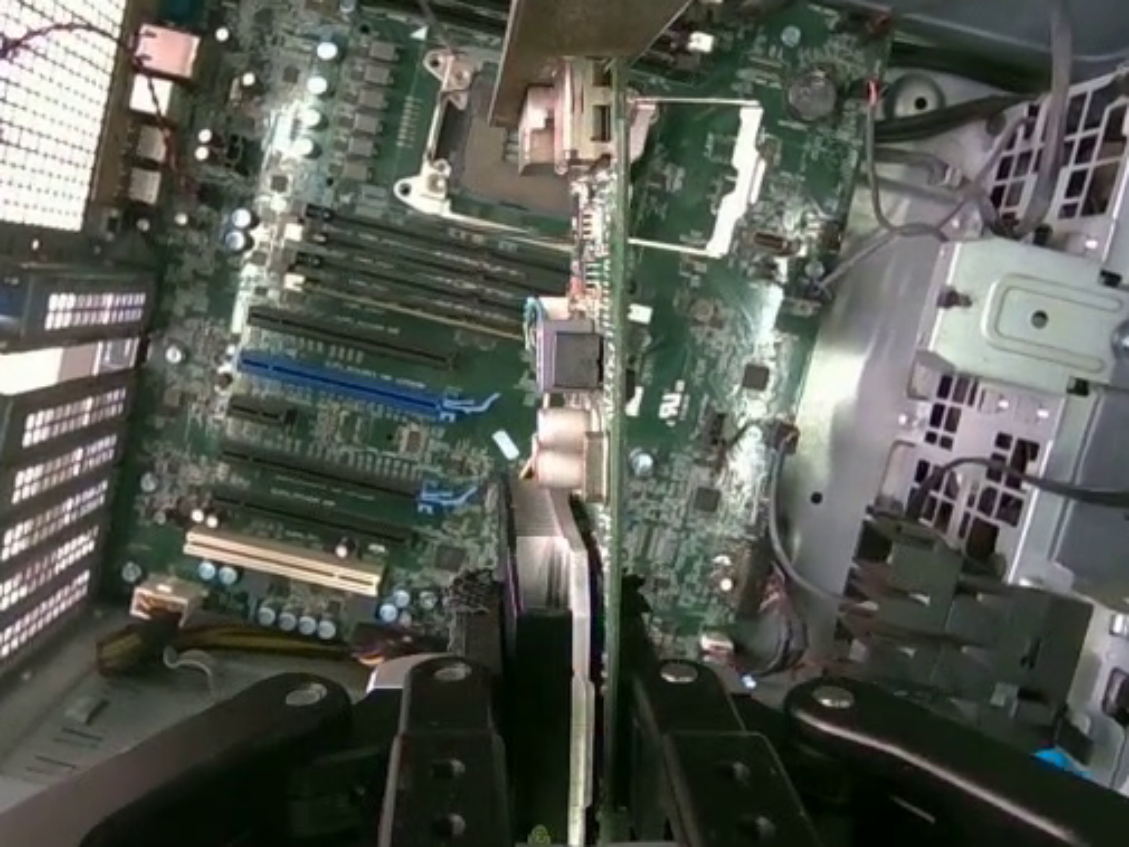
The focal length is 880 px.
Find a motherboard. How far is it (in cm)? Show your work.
Position in the image: (378, 269)
Endpoints: (128, 217), (804, 377)
Span in pixels = √((804 - 128)² + (377 - 217)²) = 695 px
Actual span ≈ 30.1 cm
Distance = focal length × actual span / span in pixels = 880 × 30.1 / 695 = 38.1 cm
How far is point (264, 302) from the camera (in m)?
0.384
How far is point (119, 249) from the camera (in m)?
0.367
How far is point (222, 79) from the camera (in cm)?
37.6
